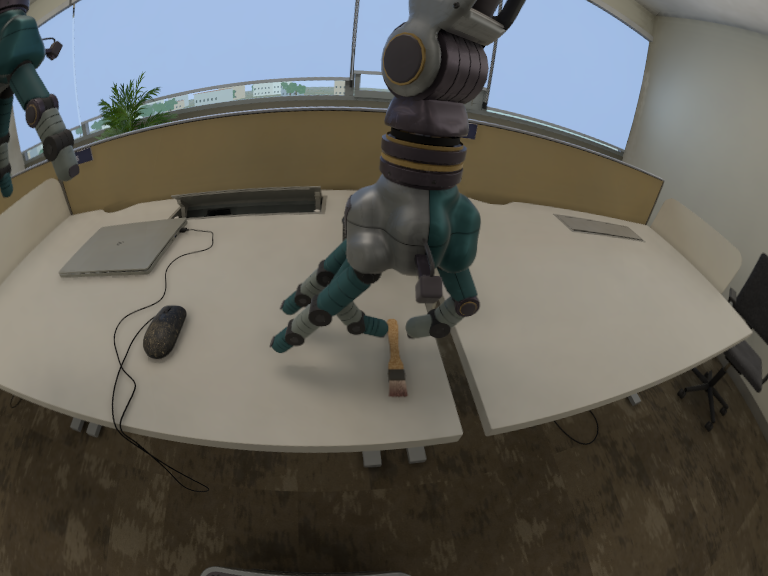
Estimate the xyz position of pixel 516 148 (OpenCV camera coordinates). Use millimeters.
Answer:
(457, -482, 912)

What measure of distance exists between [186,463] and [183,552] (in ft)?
1.154

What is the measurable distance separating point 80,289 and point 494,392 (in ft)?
2.951

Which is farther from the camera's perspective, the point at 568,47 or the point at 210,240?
the point at 568,47

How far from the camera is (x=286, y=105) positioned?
77.29 inches

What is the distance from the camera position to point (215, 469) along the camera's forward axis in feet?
2.810

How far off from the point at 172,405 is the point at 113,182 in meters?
0.998

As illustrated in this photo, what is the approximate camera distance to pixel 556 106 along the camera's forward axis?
6.842 feet

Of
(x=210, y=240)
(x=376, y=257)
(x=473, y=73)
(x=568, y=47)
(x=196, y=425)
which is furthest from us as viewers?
(x=568, y=47)

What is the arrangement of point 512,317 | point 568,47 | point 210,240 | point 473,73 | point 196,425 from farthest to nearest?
point 568,47 → point 210,240 → point 512,317 → point 196,425 → point 473,73

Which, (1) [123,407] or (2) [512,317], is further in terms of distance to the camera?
(2) [512,317]

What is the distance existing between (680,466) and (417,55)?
1956 mm

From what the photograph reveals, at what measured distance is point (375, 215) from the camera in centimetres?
29.3

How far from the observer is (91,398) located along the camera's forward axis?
29.9cm

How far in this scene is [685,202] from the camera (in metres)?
1.735

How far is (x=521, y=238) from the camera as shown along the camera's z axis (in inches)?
31.39

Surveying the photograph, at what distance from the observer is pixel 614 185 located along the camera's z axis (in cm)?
102.2

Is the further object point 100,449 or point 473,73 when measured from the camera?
point 100,449

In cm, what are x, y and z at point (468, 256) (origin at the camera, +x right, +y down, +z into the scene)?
(8.8, -3.3, 31.0)

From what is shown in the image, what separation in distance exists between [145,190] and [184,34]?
1785mm

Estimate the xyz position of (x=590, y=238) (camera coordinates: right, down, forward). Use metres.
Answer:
(0.712, -0.171, 0.878)

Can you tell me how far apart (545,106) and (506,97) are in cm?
40.7

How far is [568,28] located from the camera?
1.592m
